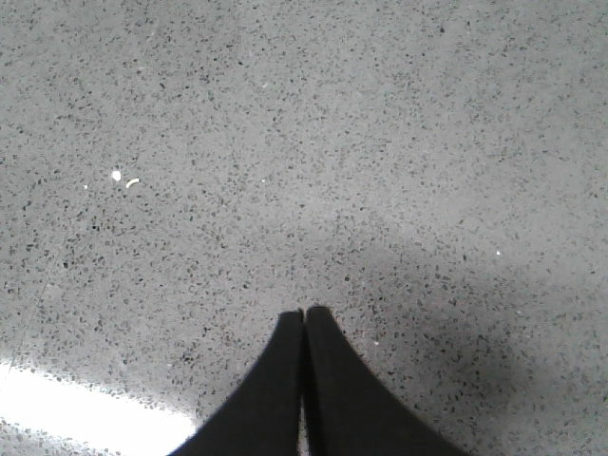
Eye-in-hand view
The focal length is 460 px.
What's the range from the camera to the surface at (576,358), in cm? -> 25.1
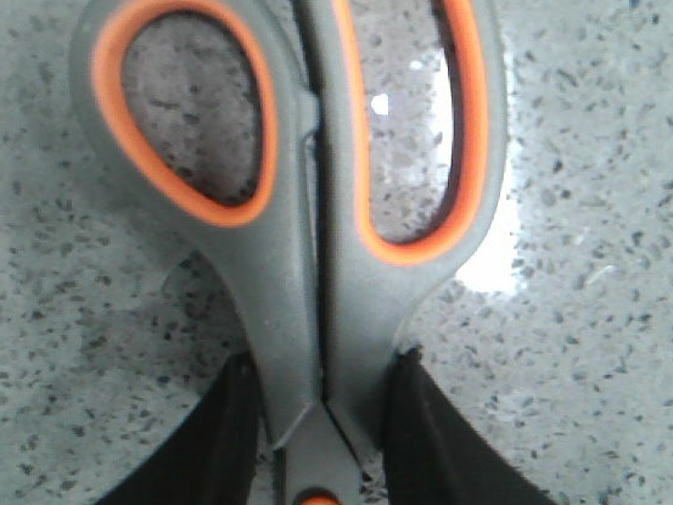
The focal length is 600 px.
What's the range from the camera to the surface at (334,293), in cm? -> 10.9
